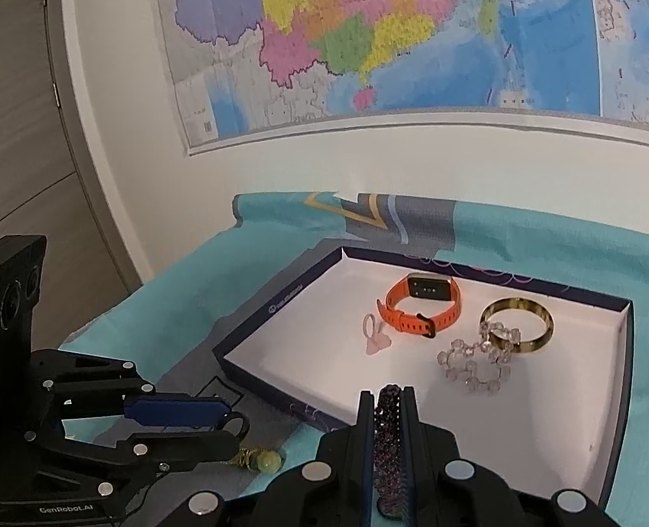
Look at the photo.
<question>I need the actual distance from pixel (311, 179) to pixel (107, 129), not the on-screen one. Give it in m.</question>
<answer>I'd say 1.019 meters.</answer>
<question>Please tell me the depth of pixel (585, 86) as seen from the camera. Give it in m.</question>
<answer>Estimated at 0.249 meters.</answer>
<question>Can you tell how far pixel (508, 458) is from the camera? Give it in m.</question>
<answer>Looks like 0.170 meters.</answer>
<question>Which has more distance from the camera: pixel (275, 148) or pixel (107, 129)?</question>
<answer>pixel (107, 129)</answer>
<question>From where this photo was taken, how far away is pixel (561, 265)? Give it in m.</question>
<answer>Its depth is about 0.323 meters.</answer>
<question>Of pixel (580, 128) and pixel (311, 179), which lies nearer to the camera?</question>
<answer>It looks like pixel (580, 128) is nearer.</answer>
